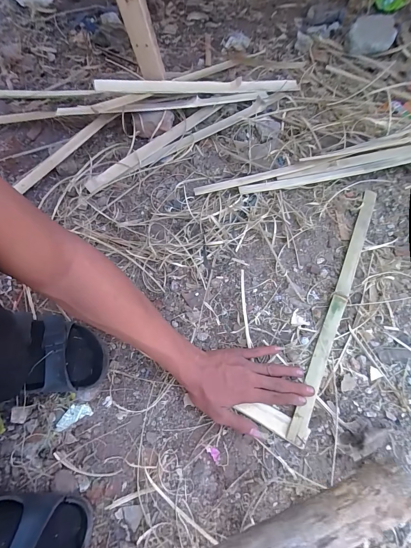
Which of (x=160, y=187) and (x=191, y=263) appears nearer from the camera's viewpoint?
(x=191, y=263)

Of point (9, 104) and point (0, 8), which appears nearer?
point (9, 104)

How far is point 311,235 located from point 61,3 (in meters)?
1.160

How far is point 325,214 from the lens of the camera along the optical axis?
1.797 ft

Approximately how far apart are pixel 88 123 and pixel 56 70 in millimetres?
236

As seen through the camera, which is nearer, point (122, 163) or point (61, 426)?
point (61, 426)

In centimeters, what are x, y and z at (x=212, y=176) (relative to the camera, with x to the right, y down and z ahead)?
(1.7, -21.7, 60.6)

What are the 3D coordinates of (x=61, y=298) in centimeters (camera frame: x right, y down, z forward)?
(-14.6, 2.5, 27.6)

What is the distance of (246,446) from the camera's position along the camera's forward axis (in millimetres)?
382

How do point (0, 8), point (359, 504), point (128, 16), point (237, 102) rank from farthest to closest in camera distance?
point (0, 8) > point (237, 102) > point (128, 16) > point (359, 504)

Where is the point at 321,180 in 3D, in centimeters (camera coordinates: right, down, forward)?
(24.2, -19.6, 56.6)

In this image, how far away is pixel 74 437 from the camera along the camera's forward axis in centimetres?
39.7

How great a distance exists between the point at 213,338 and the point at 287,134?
0.505m

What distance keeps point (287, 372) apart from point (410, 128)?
0.580 m

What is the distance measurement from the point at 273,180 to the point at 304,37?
0.593 meters

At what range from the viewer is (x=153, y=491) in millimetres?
366

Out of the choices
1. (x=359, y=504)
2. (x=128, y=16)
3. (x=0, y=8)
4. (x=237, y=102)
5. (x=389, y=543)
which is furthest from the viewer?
(x=0, y=8)

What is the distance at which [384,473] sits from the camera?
242 mm

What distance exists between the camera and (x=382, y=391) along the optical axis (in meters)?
0.400

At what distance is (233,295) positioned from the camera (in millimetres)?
487

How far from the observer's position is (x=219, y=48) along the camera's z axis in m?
0.836

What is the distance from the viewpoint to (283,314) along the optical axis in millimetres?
462

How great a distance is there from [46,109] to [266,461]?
860 mm
